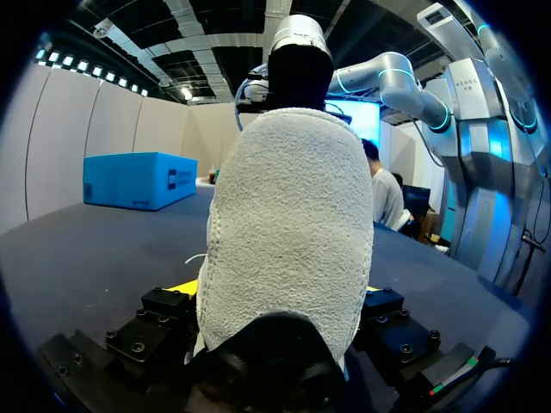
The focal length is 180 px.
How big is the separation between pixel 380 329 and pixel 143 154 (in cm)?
47.9

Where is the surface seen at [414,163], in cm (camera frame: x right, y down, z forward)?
(244.0, -81.6, 239.0)

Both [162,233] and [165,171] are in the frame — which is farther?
[165,171]

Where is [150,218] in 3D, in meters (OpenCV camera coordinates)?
(-0.254, 0.017, 0.313)

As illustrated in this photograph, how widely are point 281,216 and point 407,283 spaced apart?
221 mm

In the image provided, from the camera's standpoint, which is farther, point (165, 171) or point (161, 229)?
point (165, 171)

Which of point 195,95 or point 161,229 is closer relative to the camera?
point 161,229

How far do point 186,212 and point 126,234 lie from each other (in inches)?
7.39

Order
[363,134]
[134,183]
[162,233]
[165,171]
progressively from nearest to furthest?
[162,233], [134,183], [165,171], [363,134]

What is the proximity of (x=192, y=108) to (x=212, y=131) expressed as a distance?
1.907 feet

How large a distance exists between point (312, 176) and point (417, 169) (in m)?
3.512

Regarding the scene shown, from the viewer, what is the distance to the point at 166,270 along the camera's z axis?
0.524 feet

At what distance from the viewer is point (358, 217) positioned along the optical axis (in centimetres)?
6.4

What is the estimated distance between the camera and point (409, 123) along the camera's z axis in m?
2.687

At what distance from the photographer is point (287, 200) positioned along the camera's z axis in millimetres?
61

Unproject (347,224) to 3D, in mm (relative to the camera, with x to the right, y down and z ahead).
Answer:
(26, 5, 62)

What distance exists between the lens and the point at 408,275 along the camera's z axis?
19.1cm

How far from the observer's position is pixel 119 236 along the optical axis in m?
0.204

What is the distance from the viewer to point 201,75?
13.317 feet

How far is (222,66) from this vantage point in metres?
3.782

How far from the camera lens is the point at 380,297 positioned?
6.8 centimetres

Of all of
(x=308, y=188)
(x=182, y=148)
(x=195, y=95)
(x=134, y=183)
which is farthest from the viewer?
(x=195, y=95)

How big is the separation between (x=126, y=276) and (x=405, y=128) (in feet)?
14.147
